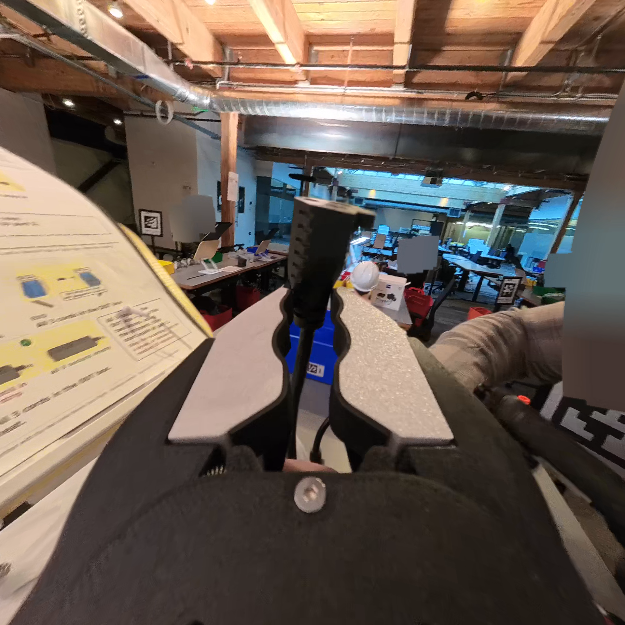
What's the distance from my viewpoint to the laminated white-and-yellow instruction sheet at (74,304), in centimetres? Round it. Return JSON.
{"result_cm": 25}
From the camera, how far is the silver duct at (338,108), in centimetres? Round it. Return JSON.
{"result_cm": 329}
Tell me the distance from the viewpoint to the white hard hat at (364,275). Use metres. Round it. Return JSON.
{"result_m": 1.89}
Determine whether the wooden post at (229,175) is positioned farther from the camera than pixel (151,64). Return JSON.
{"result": true}
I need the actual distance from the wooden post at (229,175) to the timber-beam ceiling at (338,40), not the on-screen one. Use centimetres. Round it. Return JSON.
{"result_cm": 226}
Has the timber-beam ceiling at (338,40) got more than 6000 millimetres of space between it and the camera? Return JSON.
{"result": false}
